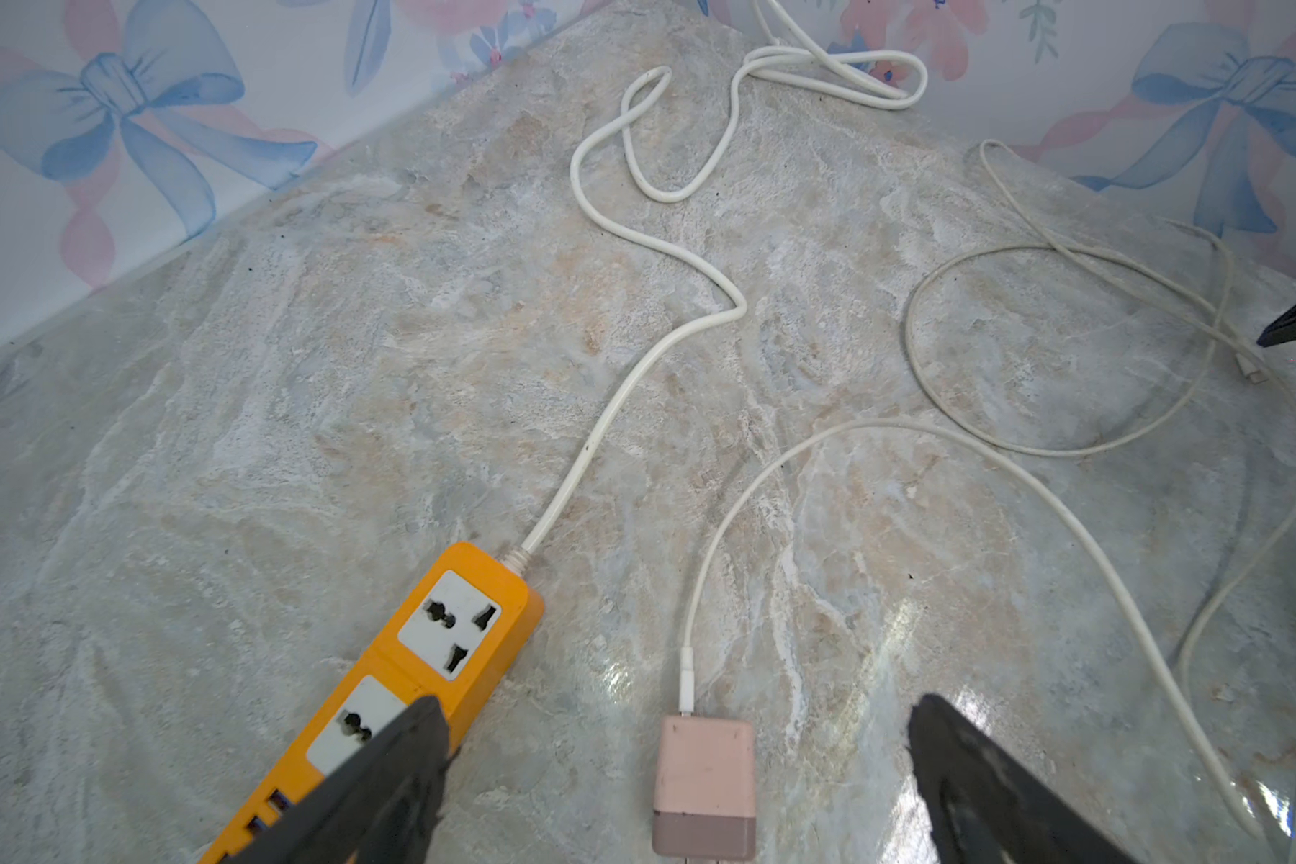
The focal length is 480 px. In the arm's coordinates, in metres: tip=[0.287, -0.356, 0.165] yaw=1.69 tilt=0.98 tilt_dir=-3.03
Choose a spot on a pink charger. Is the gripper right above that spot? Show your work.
Pink charger: pixel (703, 777)
Going straight down, the gripper lands at: (680, 723)
Error right in the image ≈ 0.009 m
Error up in the image ≈ -0.018 m
Image right, in the arm's axes = (cos(yaw), sin(yaw)) = (cos(1.69), sin(1.69)) = (-0.119, 0.993)
Image up, in the arm's axes = (-sin(yaw), cos(yaw)) = (-0.993, -0.119)
Move = error right × image right + error up × image up = 0.009 × (-0.119, 0.993) + (-0.018) × (-0.993, -0.119) = (0.017, 0.011) m
New position = tip + move = (0.287, -0.356) + (0.017, 0.011) = (0.304, -0.345) m
Length of the move = √(0.017² + 0.011²) = 0.02025 m
Lined up (within 0.02 m)? 0.02025 ≥ 0.02, so no
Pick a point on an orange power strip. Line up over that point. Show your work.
Orange power strip: pixel (447, 650)
Going straight down, the gripper lands at: (680, 723)
Error right in the image ≈ -0.103 m
Error up in the image ≈ 0.027 m
Image right, in the arm's axes = (cos(yaw), sin(yaw)) = (cos(1.69), sin(1.69)) = (-0.119, 0.993)
Image up, in the arm's axes = (-sin(yaw), cos(yaw)) = (-0.993, -0.119)
Move = error right × image right + error up × image up = -0.103 × (-0.119, 0.993) + 0.027 × (-0.993, -0.119) = (-0.015, -0.105) m
New position = tip + move = (0.287, -0.356) + (-0.015, -0.105) = (0.272, -0.461) m
Length of the move = √((-0.015)² + (-0.105)²) = 0.106 m
Lined up before the move (within 0.02 m)? 0.106 ≥ 0.02, so no
